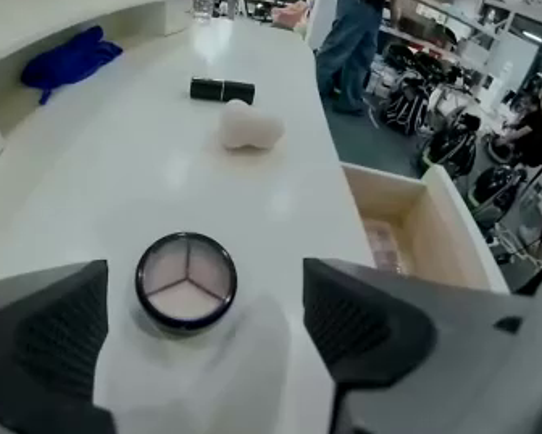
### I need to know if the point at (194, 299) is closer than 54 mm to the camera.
Nope

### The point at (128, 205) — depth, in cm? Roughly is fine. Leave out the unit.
14

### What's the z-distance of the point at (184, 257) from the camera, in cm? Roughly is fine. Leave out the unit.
12

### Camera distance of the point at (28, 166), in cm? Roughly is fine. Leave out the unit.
13

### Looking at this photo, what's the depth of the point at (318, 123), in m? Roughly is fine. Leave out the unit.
0.27

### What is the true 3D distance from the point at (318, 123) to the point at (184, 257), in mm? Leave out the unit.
218

